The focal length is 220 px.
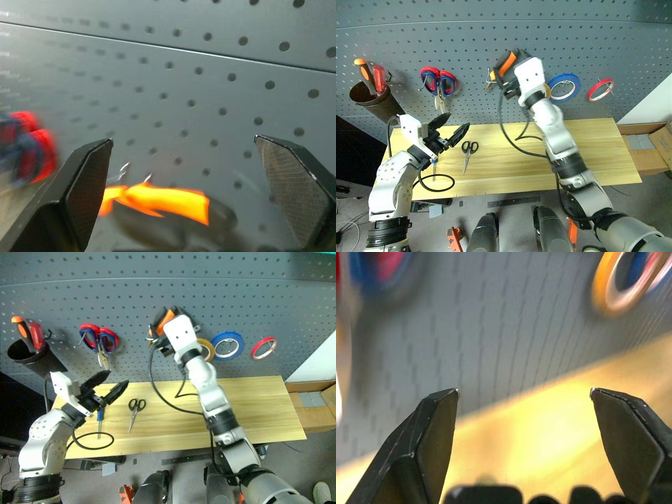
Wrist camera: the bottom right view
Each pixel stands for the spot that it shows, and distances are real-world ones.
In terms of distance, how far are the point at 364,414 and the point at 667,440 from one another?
0.25 m

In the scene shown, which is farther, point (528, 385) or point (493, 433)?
point (528, 385)

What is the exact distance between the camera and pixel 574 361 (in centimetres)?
38.0

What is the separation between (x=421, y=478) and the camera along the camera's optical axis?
0.214ft

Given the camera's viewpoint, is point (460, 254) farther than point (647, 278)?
No

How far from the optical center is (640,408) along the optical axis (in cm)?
7.5

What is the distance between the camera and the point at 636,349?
1.605 ft

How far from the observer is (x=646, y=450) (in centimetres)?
6.8

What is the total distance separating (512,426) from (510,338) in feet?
0.42

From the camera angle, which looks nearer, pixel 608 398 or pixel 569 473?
pixel 608 398

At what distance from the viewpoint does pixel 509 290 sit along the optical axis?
0.22 metres

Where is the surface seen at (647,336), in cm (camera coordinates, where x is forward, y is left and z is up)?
(48.3, -31.8, 9.3)

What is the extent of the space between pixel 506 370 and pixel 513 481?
5.44 inches

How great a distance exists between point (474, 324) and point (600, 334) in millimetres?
238

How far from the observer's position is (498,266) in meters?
0.20

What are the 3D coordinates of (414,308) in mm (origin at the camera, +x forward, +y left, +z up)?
(180, 72, 56)

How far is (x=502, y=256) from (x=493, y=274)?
0.02 m

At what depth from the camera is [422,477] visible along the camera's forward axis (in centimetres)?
6.5

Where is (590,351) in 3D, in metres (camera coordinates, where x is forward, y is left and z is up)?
(0.383, -0.149, 0.047)

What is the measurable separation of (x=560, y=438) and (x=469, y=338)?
0.19 meters

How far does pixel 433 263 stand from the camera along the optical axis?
0.17m

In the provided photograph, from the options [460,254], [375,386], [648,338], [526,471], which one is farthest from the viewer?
[648,338]

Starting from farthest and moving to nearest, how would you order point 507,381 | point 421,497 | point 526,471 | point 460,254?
1. point 507,381
2. point 526,471
3. point 460,254
4. point 421,497
